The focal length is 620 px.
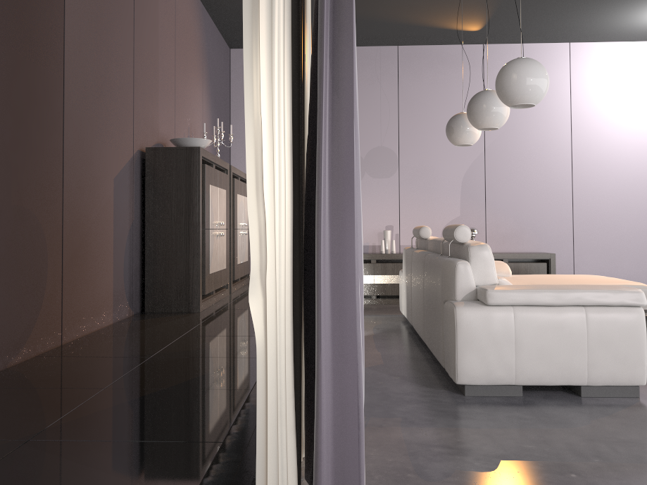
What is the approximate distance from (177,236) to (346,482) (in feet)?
8.80

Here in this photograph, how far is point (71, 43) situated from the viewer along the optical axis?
297 centimetres

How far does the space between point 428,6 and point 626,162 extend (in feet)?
10.2

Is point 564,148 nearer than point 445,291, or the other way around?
point 445,291

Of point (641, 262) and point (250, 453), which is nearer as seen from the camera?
point (250, 453)

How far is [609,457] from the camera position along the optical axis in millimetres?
2336

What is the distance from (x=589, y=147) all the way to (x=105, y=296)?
5.91 metres

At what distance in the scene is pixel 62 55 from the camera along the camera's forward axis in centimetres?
287

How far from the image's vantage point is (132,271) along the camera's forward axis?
12.9ft

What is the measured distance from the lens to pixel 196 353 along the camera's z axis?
2.72 m

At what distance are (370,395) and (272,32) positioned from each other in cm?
222

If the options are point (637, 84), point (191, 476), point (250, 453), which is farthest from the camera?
point (637, 84)

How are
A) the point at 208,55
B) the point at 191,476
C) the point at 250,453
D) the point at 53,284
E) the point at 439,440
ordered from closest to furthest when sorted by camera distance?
the point at 191,476 → the point at 250,453 → the point at 439,440 → the point at 53,284 → the point at 208,55

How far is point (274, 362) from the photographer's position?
126 centimetres

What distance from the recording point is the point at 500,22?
6.50 metres

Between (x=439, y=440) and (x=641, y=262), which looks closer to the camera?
(x=439, y=440)

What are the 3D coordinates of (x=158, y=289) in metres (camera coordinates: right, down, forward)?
(-1.07, 0.30, 4.04)

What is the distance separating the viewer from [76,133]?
3044 millimetres

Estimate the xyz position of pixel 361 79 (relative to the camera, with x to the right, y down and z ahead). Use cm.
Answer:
(45, -194, 730)

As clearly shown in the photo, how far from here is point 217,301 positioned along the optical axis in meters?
4.63

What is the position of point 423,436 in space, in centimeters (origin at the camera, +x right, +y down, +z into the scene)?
(40, 78, 256)

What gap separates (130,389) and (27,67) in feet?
4.69

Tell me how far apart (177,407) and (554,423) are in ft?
5.48
